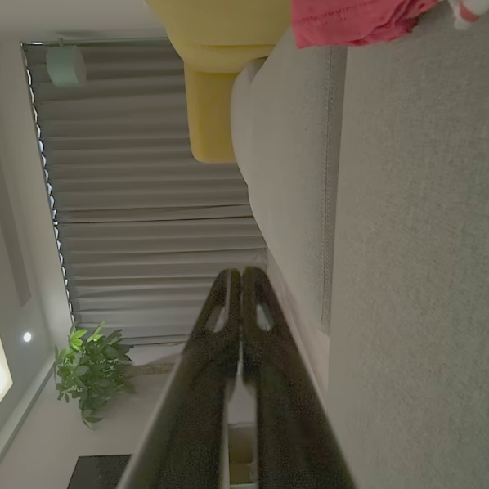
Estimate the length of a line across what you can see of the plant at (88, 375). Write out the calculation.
Physical span ≈ 55.6 cm
Edge pixels: (57, 378), (125, 373)
Span in the image = √((125 - 57)² + (378 - 373)²) = 68 px
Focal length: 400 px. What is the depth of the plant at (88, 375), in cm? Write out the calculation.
Distance from the camera = focal length × physical span / span in the image = 400 × 55.6 / 68 = 327.1 cm
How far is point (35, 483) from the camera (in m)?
2.723
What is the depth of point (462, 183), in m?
0.176
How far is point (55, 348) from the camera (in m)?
4.265
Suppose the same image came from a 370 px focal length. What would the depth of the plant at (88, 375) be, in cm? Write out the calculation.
Distance from the camera = focal length × physical span / span in the image = 370 × 55.6 / 68 = 302.5 cm
